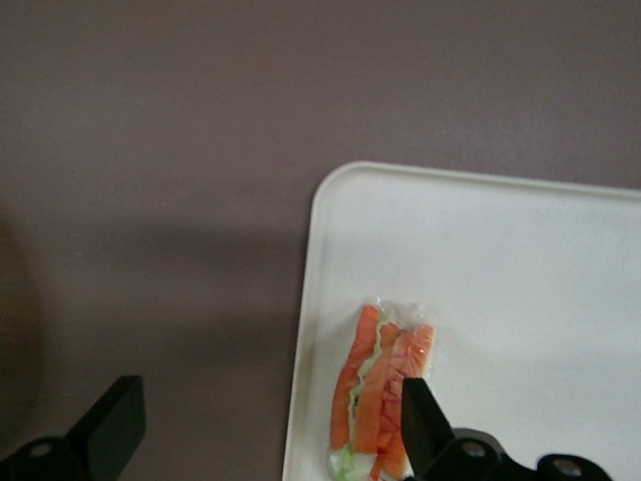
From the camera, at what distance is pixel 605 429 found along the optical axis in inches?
12.10

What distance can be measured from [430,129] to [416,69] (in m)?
0.041

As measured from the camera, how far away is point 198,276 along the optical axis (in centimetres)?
32.0

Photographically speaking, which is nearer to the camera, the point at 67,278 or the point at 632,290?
the point at 632,290

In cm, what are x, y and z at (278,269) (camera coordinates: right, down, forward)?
(-3.1, 2.1, 31.5)

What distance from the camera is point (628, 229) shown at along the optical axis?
0.960 feet

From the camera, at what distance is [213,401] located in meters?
0.330

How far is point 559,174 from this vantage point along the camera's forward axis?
0.293 meters

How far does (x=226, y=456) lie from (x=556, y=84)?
355mm

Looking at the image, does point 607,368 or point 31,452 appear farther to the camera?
point 607,368

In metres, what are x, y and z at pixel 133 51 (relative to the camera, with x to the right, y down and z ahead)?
(-0.133, -0.135, 0.307)

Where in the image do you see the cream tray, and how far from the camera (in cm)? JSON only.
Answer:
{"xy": [530, 282], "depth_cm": 30.1}

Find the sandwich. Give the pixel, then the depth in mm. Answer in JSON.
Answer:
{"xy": [379, 401], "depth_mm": 253}

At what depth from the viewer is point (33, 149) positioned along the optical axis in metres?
0.320

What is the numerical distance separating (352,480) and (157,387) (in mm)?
164

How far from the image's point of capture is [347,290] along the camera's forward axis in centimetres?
31.0

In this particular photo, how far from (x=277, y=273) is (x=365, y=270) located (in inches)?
2.48

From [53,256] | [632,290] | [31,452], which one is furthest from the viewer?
[53,256]

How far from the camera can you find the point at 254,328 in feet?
1.054
